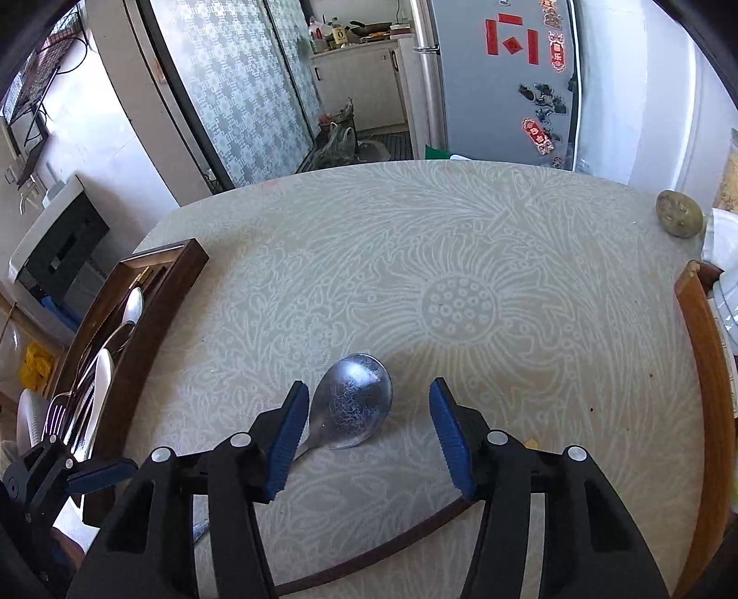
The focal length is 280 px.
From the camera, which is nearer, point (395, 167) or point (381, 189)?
point (381, 189)

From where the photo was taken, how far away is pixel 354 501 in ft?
0.353

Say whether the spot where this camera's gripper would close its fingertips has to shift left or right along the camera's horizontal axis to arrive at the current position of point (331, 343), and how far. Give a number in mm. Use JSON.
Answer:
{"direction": "left", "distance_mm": 22}

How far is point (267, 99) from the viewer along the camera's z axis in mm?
975

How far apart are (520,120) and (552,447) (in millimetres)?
754

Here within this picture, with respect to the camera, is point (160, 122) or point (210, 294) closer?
point (210, 294)

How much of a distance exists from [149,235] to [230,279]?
29.6 centimetres

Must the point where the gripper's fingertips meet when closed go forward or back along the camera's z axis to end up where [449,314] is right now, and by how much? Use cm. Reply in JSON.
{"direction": "forward", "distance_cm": 2.6}

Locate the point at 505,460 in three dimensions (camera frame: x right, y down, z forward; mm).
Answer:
(38, 42, 64)

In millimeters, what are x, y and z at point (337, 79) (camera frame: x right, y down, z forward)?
(-205, -1542, 1413)

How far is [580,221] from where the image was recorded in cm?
17.7

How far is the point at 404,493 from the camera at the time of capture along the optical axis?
0.347ft

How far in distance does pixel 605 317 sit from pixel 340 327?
0.166m

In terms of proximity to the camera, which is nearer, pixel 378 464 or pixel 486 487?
pixel 486 487

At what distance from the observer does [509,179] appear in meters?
0.225

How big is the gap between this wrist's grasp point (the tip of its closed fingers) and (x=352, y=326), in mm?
46

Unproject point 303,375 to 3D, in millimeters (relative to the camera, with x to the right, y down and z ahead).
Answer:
(-36, 36, 152)

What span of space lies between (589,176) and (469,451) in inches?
12.56

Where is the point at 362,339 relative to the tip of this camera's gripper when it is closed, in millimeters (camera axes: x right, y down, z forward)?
(-4, -21, 29)

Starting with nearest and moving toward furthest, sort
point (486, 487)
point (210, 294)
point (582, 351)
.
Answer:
point (486, 487)
point (582, 351)
point (210, 294)

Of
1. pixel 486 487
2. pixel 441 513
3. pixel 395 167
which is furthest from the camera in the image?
pixel 395 167

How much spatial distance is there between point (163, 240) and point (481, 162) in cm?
41.6

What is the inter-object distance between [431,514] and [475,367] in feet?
0.246

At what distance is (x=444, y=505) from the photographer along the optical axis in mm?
99

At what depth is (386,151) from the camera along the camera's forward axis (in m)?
1.555

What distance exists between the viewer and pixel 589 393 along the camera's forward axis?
10.8cm

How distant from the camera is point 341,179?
0.908 feet
